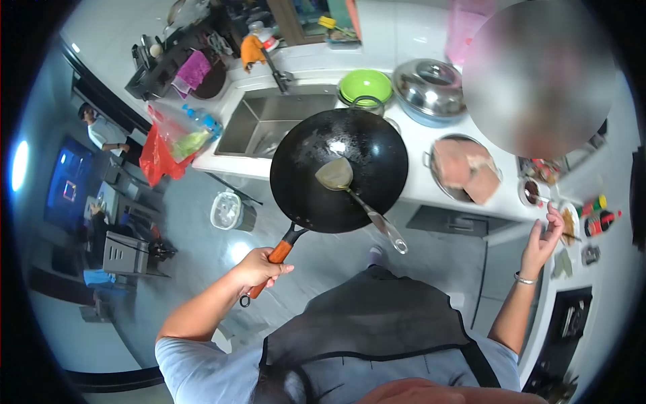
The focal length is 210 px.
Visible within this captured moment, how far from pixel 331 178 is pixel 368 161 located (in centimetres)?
11.1

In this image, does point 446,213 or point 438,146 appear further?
point 446,213

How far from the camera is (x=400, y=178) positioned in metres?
0.446

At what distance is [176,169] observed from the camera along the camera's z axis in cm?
84.2

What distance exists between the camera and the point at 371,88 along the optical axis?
75.1 cm

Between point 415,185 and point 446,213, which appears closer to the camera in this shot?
point 415,185

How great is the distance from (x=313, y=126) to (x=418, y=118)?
442 mm

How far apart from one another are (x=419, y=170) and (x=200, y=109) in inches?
42.16

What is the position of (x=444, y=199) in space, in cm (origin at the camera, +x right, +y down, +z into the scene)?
(38.9, -0.2, 63.6)

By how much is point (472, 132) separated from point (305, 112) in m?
0.854

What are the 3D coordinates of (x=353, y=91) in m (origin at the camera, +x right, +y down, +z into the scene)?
(0.091, -0.437, 0.752)

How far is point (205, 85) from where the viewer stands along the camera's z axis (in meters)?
0.808

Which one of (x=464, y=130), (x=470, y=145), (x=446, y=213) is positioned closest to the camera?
(x=470, y=145)

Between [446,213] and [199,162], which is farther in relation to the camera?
[446,213]

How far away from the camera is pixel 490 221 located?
3.866 feet

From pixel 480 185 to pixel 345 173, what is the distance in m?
0.447

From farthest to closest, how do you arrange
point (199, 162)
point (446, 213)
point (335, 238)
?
point (335, 238) → point (446, 213) → point (199, 162)

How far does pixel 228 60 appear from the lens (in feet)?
3.285

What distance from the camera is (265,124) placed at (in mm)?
1283

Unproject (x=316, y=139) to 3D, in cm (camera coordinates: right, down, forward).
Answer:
(-4.3, -17.6, 58.6)

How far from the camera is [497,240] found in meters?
1.097

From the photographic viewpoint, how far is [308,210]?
20.04 inches

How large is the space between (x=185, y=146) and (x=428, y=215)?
1.362 meters
